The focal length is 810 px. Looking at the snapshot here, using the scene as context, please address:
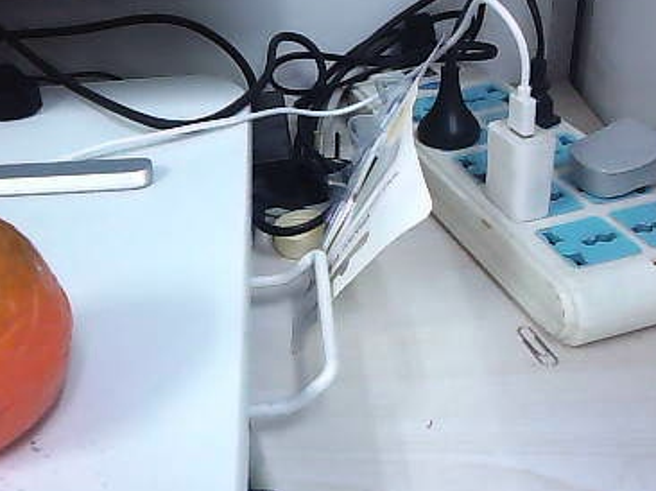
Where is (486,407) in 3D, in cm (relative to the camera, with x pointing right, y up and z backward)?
(6.3, -6.5, -33.5)

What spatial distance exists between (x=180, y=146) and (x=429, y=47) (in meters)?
0.231

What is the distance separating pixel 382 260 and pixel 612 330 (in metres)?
0.119

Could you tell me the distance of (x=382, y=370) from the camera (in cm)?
35.5

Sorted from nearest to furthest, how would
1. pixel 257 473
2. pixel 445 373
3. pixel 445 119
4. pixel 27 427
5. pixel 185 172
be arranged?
1. pixel 27 427
2. pixel 257 473
3. pixel 445 373
4. pixel 185 172
5. pixel 445 119

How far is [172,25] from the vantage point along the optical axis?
567 millimetres

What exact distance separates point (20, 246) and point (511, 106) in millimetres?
238

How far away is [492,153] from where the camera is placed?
40.4 cm

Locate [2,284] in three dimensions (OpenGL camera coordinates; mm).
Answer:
(-93, -11, -230)

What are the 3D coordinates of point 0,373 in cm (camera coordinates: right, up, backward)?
(-9.1, -3.6, -22.5)

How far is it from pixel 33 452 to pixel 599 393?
0.221 metres

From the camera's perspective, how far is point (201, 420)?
0.258m

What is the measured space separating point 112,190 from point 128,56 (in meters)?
0.219

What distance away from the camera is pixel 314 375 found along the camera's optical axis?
1.129 ft

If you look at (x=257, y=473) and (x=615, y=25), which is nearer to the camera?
(x=257, y=473)

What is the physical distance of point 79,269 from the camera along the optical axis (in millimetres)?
334

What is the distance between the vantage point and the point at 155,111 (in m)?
0.469

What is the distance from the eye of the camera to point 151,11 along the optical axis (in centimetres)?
56.1

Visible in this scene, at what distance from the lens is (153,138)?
17.11 inches

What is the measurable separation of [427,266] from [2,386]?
9.58 inches

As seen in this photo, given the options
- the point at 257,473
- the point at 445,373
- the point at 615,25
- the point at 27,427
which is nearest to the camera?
the point at 27,427

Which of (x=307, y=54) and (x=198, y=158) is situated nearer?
(x=198, y=158)

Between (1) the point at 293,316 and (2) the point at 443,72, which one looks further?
(2) the point at 443,72
